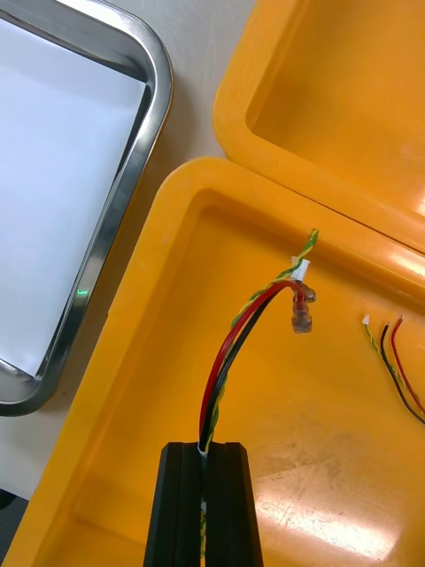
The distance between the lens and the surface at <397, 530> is 10.6 inches.
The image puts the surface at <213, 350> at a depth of 9.7 inches.
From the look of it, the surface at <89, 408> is 7.4 inches from the camera.
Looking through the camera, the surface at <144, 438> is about 10.3 inches away.
